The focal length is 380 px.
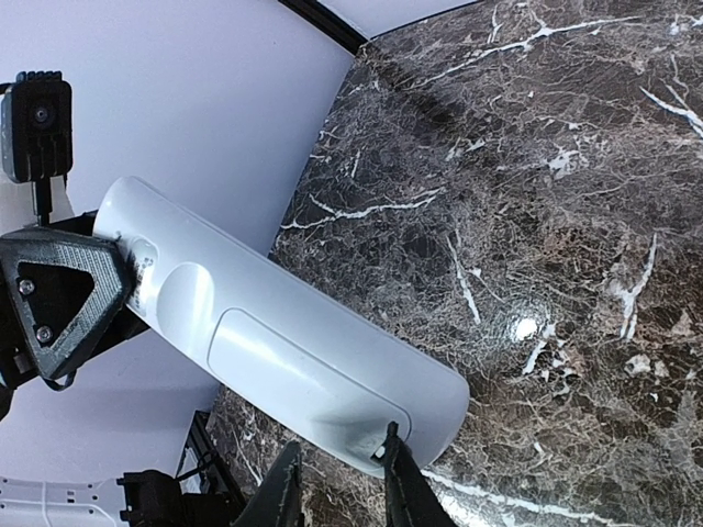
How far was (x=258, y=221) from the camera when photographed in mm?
586

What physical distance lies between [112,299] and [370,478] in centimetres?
27.1

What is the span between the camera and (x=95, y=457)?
49.5 cm

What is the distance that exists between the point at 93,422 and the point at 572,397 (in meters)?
0.654

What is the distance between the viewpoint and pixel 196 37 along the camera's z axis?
1.554ft

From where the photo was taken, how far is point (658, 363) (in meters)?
0.160

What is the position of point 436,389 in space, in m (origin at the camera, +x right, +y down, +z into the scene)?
(0.026, 0.034, 0.096)

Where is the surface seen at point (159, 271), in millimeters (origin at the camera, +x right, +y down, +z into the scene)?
(-55, 2, 106)

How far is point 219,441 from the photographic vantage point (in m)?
0.502

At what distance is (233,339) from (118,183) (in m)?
0.071

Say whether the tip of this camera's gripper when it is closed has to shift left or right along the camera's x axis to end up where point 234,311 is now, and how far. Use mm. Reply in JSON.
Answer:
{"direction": "left", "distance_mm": 30}

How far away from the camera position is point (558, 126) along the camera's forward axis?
0.259m

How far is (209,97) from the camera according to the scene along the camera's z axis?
0.506 m

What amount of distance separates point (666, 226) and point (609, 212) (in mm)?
43

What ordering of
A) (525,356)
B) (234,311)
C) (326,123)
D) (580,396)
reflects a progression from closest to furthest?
(234,311)
(580,396)
(525,356)
(326,123)

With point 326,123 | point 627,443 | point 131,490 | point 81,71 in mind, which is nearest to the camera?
point 627,443

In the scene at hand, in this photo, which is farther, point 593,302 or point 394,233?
point 394,233

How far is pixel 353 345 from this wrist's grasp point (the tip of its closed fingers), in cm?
3.1

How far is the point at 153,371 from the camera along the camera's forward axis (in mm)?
540

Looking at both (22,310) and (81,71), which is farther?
(81,71)

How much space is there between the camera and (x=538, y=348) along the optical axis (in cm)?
22.5

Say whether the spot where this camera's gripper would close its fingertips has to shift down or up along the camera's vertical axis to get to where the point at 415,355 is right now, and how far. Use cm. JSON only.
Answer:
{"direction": "up", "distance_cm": 2.7}

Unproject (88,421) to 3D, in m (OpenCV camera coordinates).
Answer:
(-0.417, 0.259, 0.486)

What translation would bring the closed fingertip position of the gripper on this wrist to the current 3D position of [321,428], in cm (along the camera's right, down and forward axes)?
(-0.6, -0.6, 0.5)

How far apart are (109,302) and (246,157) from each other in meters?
0.489

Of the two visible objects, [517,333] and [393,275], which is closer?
[517,333]

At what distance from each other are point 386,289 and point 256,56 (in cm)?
43.7
